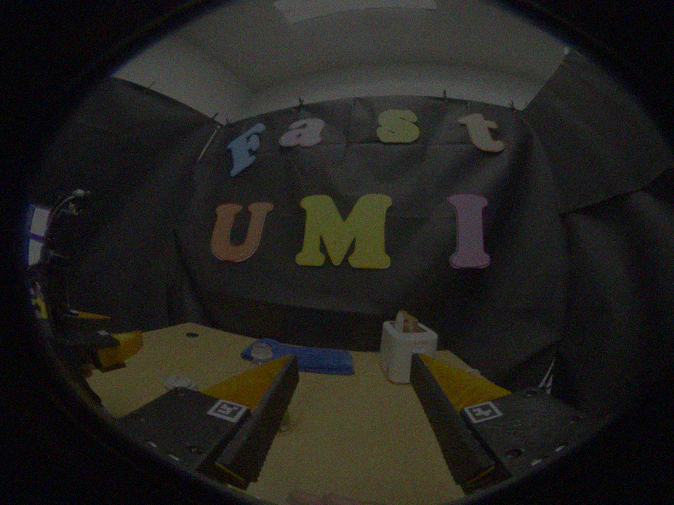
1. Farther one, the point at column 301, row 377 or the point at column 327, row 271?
the point at column 327, row 271
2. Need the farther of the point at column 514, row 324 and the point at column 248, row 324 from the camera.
the point at column 248, row 324
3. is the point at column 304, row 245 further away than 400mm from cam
yep
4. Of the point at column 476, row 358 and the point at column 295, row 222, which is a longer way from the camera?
the point at column 295, row 222
